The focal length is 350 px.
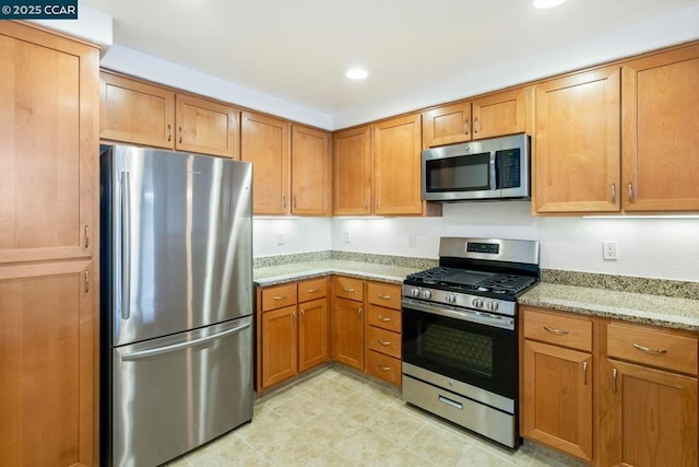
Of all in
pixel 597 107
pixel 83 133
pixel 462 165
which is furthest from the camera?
pixel 462 165

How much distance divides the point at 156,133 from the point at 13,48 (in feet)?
2.68

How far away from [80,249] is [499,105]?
8.69ft

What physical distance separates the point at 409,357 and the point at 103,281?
198 centimetres

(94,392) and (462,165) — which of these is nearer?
(94,392)

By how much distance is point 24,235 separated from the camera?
1.58 metres

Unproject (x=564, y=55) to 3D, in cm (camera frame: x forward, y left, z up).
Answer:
(215, -132, 110)

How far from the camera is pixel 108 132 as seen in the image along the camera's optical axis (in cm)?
212

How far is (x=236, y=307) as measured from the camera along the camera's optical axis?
7.48ft

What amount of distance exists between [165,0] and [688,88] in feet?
8.70

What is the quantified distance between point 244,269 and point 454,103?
1960 mm

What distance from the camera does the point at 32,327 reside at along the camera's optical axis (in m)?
1.60

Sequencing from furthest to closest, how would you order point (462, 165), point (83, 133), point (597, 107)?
point (462, 165) → point (597, 107) → point (83, 133)

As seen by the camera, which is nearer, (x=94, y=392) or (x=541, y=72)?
(x=94, y=392)

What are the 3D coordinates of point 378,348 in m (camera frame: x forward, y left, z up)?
(2.81, -0.23, -0.92)

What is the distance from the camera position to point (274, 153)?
304cm

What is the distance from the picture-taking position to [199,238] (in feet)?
6.78

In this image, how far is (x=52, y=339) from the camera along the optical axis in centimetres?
165

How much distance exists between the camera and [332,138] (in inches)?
140

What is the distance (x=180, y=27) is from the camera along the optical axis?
1936mm

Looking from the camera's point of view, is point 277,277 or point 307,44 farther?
point 277,277

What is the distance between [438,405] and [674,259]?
1.68 metres

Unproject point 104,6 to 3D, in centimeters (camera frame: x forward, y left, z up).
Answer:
(174, 122, 113)
